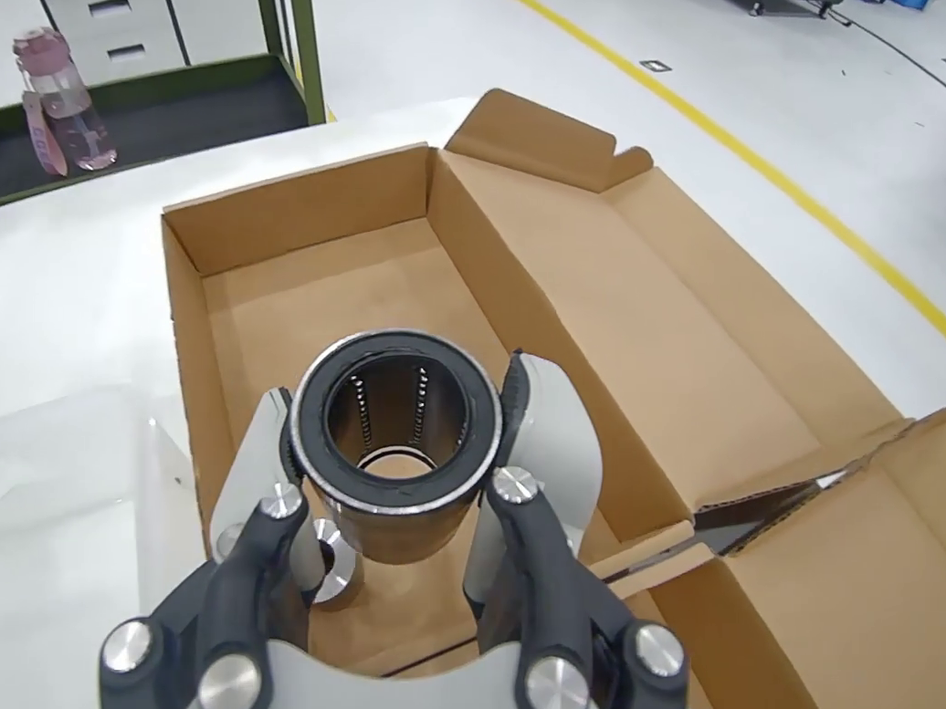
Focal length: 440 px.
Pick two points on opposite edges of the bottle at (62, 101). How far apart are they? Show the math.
Physical size ≈ 7.8 cm
Opposite edges: (43, 110), (86, 90)
Size in pixels = √((86 − 43)² + (110 − 90)²) = 47 px
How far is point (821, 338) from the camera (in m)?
0.330
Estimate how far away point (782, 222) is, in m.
1.322
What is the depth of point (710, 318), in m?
0.355
